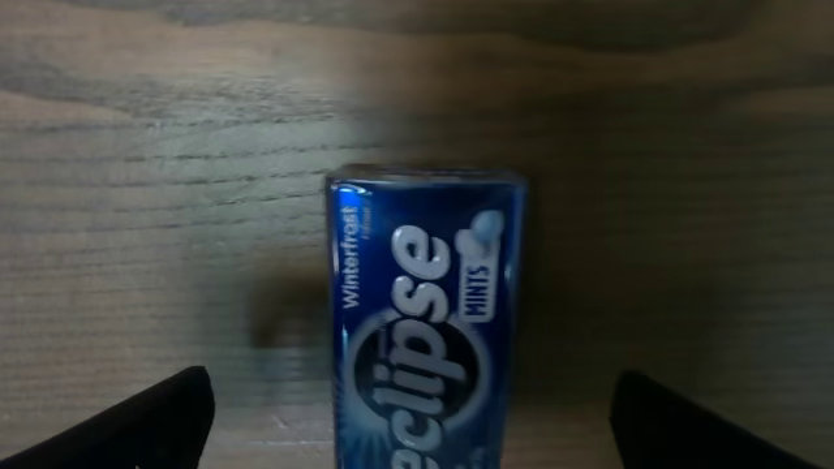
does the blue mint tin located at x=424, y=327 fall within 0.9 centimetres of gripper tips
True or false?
False.

